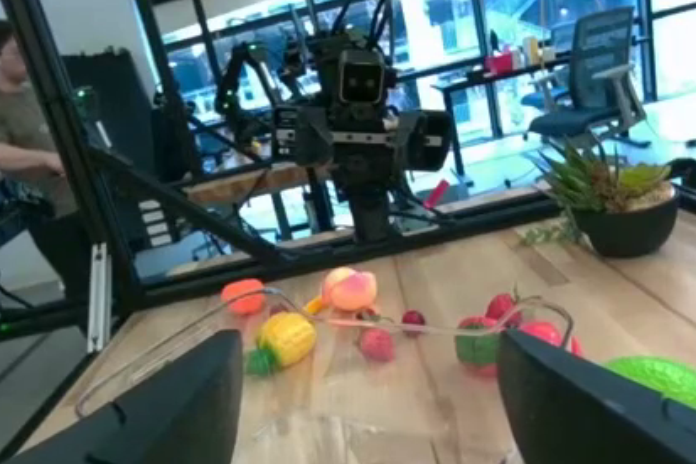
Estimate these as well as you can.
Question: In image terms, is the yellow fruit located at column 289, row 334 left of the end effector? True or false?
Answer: true

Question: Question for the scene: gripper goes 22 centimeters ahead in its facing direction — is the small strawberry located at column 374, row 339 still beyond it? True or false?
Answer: true

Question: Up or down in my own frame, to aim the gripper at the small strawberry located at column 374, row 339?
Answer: down

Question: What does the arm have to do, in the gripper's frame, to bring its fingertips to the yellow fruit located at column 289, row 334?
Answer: left by 5.1 centimeters, then down by 18.7 centimeters, then forward by 35.6 centimeters

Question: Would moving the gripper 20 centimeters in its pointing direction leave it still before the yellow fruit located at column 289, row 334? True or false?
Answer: true

